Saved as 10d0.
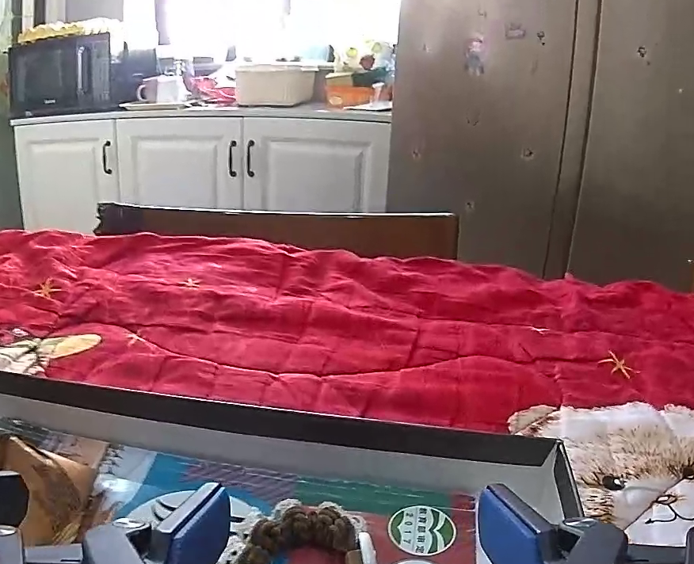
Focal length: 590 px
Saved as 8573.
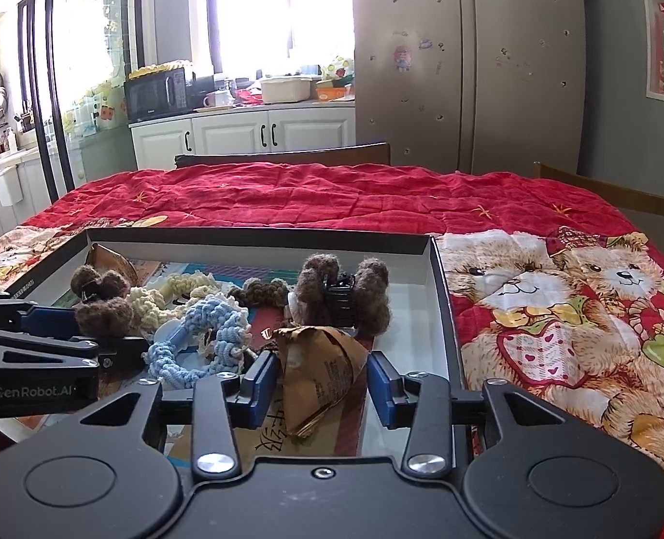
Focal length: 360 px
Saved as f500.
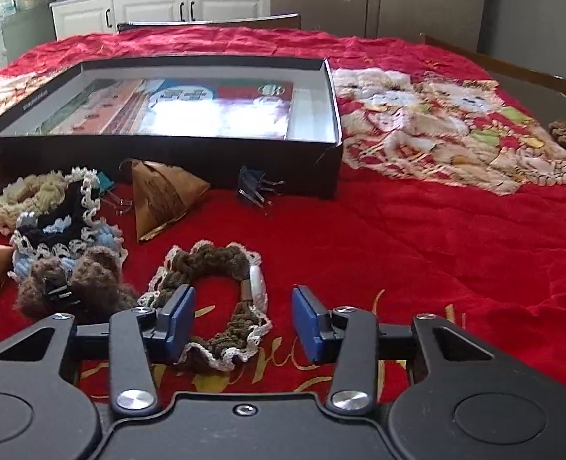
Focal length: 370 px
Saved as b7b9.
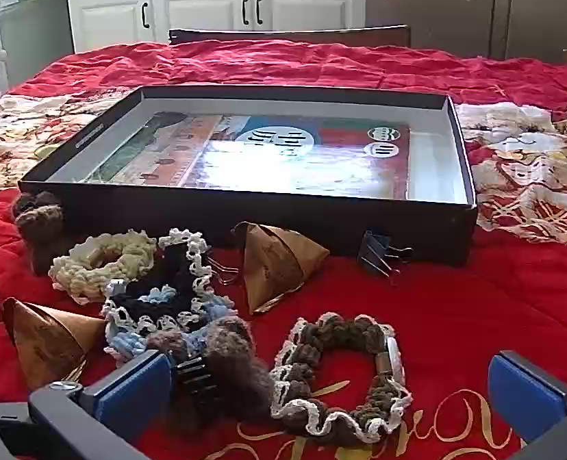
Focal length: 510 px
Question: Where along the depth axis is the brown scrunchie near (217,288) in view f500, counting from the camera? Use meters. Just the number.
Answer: 0.188

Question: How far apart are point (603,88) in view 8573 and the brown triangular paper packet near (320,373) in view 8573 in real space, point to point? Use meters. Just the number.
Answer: 1.491

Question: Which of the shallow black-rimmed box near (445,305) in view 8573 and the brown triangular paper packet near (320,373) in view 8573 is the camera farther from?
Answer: shallow black-rimmed box

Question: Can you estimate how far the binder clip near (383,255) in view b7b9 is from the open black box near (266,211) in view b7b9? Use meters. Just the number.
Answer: 0.073

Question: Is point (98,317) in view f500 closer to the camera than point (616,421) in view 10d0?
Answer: yes

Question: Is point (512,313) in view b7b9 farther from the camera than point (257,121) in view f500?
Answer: no

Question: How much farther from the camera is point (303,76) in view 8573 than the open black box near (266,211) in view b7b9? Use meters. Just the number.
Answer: 1.379

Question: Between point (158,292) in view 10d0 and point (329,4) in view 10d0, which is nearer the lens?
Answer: point (158,292) in view 10d0

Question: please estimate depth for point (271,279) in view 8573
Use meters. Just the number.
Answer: 0.260

